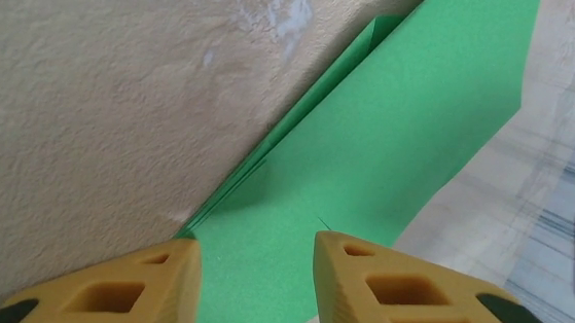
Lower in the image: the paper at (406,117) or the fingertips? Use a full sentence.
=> In the image, the fingertips appear lower than the paper at (406,117).
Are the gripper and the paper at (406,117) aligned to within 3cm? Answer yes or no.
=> no
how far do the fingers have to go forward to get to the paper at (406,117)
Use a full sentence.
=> Along the tool axis, the paper at (406,117) sits beyond the tool tip by 4.7cm.
